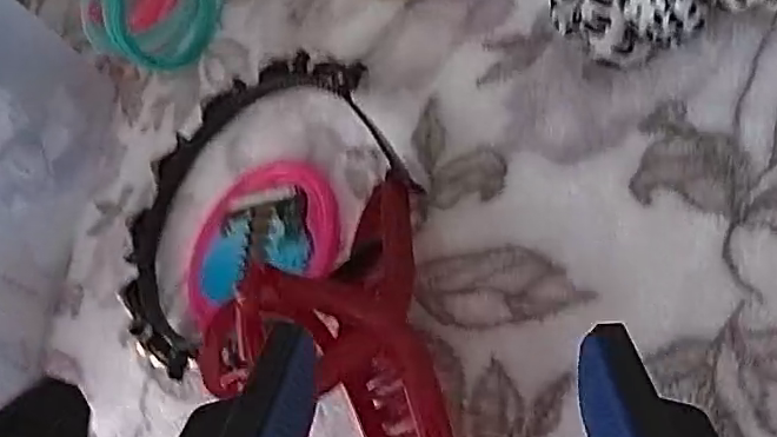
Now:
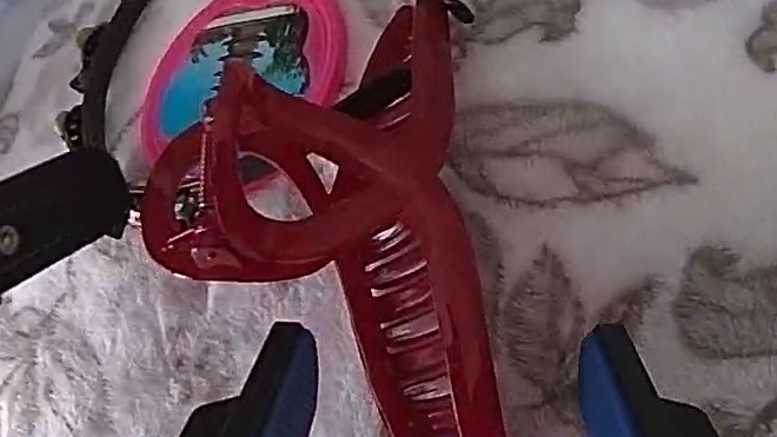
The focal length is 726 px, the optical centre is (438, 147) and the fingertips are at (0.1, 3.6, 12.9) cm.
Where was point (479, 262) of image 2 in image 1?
[444, 374]
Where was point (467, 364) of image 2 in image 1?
out of view
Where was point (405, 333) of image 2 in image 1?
[398, 431]
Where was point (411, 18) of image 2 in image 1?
[381, 196]
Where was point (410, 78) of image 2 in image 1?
[382, 246]
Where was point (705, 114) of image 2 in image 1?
[601, 244]
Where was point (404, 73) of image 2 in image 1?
[378, 243]
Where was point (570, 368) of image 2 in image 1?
out of view
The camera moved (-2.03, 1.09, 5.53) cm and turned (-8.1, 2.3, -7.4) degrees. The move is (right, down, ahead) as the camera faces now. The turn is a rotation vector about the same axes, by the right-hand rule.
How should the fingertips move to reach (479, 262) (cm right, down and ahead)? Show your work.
Match in image 1: (444, 374)
Lens distortion: small
Without the rotation = (444, 374) rotated by (8.1, -2.3, 7.4) degrees = (393, 263)
Shift in x = 393 - 479 = -86 px
Pixels from centre = 393 - 438 = -45 px
Depth = (focal length * move right - pixels from centre * move ahead) / shift = (726 * (-2.03) - (-45) * 5.53) / (-86) = (-1473.78 - (-248.85)) / (-86) = -1224.93 / (-86) = 14.2 cm
Right of the camera = (x - centre x) * depth / focal length = (479 - 438) * 14.2 / 726 = 0.8 cm
Down from the camera = (y - centre y) * depth / focal length = (262 - 147) * 14.2 / 726 = 2.2 cm
From the fingertips = (right, down, depth) - fingertips = (0.8, 2.2, 14.2) - (0.1, 3.6, 12.9) = (0.7, -1.4, 1.3) cm
Would the fingertips close on that exact spot? no
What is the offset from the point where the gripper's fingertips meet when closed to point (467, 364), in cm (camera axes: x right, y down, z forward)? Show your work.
Match in image 1: out of view, so can't triangulate
Estimated depth: about 12.3 cm
Right of the camera = (x - centre x) * depth / focal length = (467 - 438) * 12.3 / 726 = 0.5 cm
Down from the camera = (y - centre y) * depth / focal length = (364 - 147) * 12.3 / 726 = 3.7 cm
From the fingertips = (right, down, depth) - fingertips = (0.5, 3.7, 12.3) - (0.1, 3.6, 12.9) = (0.4, 0.1, -0.6) cm
Would the fingertips close on that exact spot? yes
